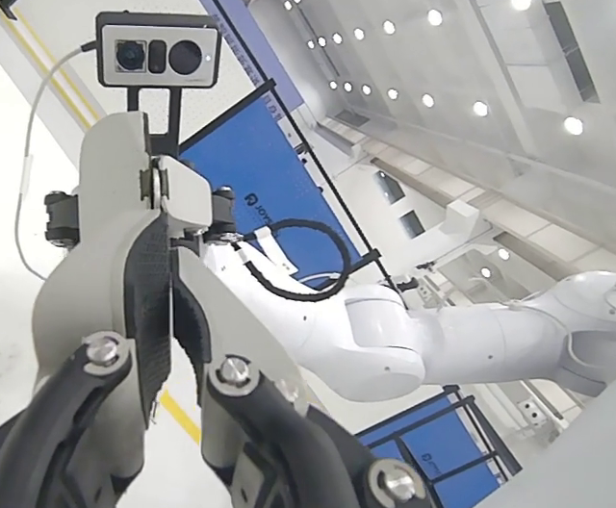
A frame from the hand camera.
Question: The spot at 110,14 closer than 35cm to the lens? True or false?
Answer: True.

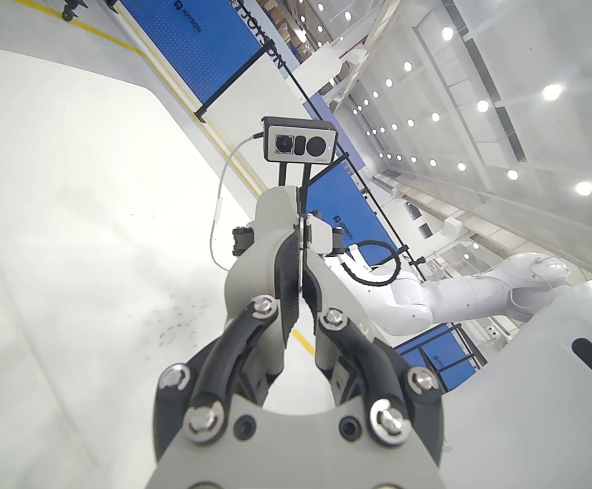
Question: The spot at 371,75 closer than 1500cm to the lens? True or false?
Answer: True.

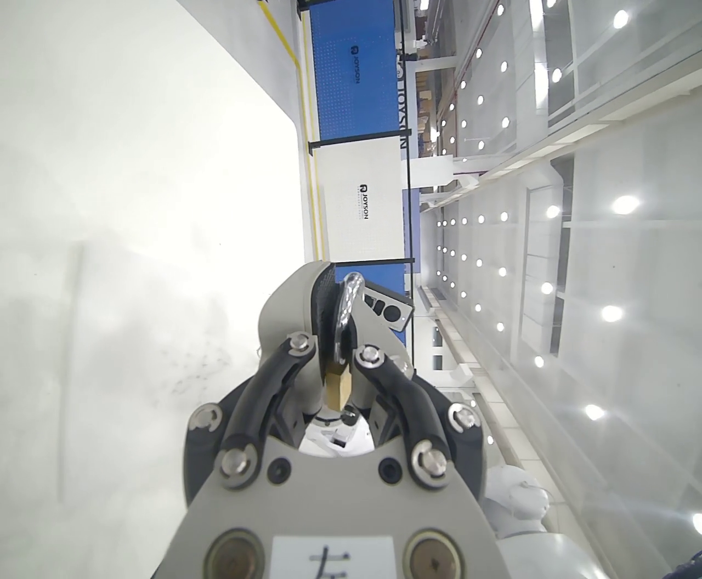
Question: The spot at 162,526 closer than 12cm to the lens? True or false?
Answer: False.

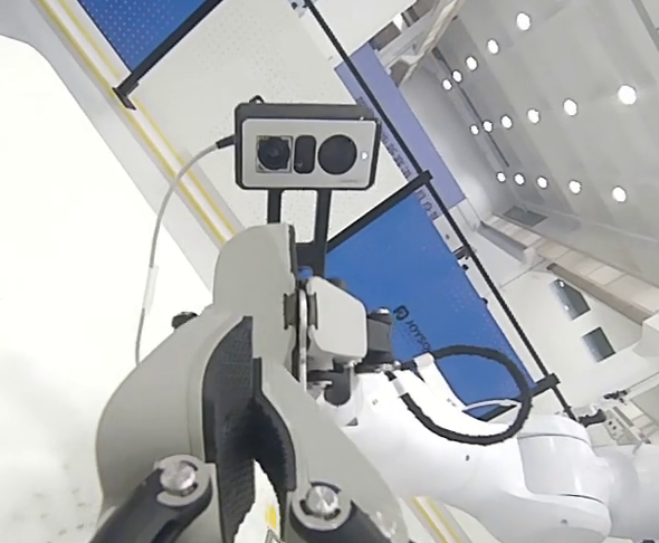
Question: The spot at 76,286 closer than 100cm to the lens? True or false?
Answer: True.

